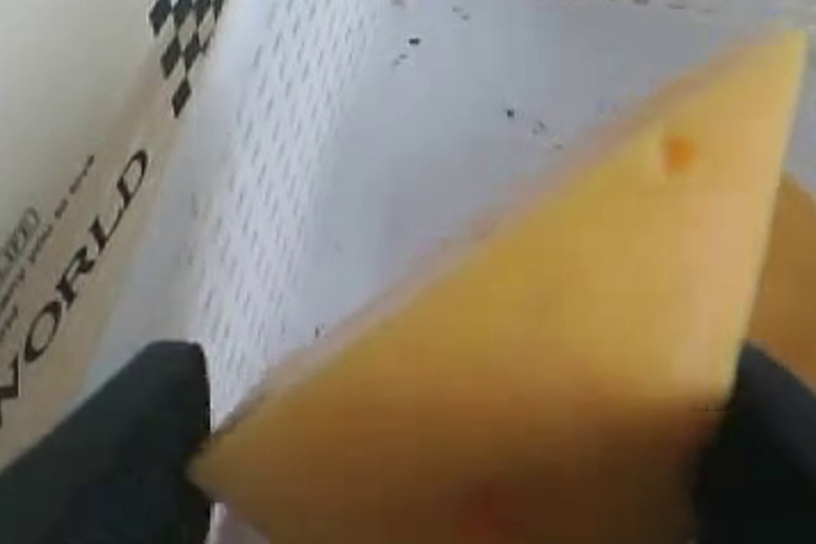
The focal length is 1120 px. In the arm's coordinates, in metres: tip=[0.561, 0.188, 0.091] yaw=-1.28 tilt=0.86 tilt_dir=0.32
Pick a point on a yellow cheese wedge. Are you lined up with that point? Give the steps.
Yellow cheese wedge: at (545, 382)
Spot straight below the gripper: (463, 427)
Gap right in the picture ≈ 0.007 m
Gap up in the picture ≈ 0.000 m
Picture right, in the arm's axes = (cos(yaw), sin(yaw)) = (cos(-1.28), sin(-1.28)) = (0.287, -0.958)
Picture up, in the arm's axes = (-sin(yaw), cos(yaw)) = (0.958, 0.287)
Move = gap right * picture right + gap up * picture up = 0.007 * (0.287, -0.958) + 0.000 * (0.958, 0.287) = (0.002, -0.007) m
Target = tip + move = (0.561, 0.188) + (0.002, -0.007) = (0.563, 0.181) m
Distance to move = sqrt(0.002^2 + (-0.007)^2) = 0.007 m
Lined up (within 0.02 m)? 0.007 < 0.02, so yes
